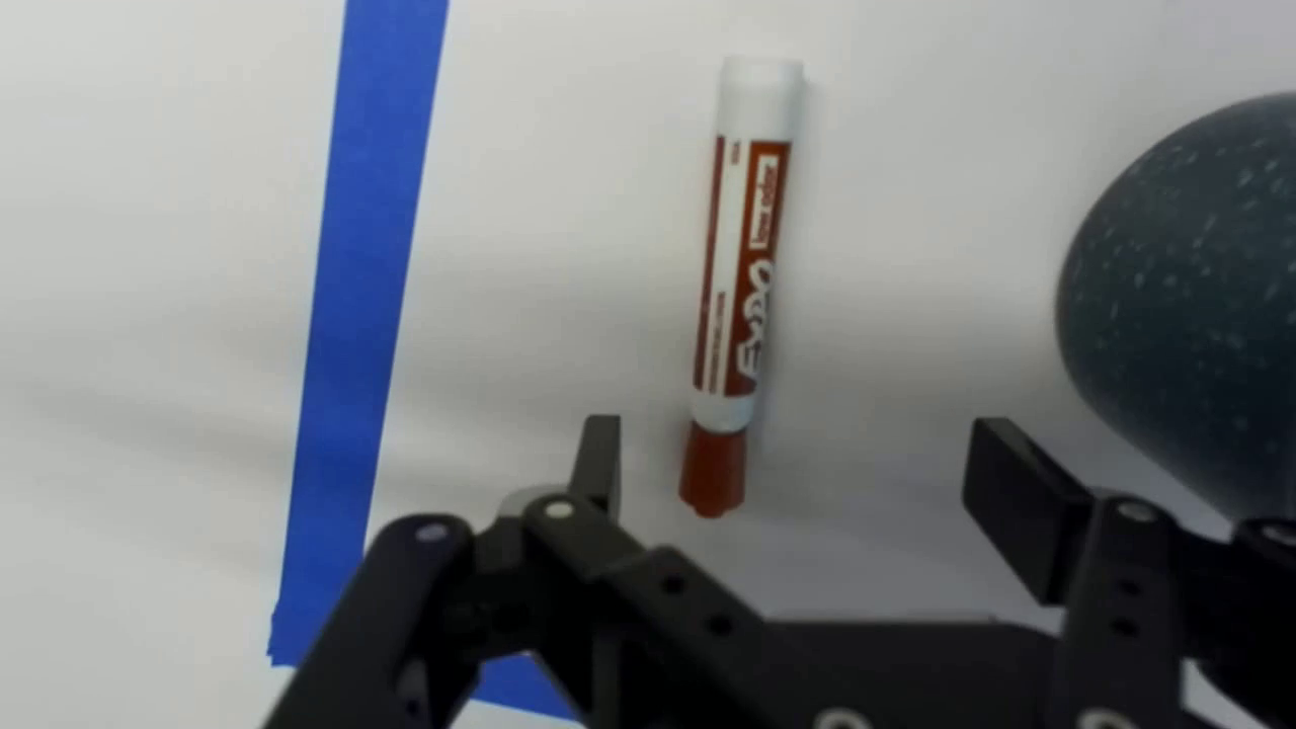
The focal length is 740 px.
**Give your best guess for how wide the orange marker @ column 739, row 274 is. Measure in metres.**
about 0.017 metres

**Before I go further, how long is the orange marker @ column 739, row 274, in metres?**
about 0.117 metres

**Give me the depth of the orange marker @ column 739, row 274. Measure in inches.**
about 7.0 inches

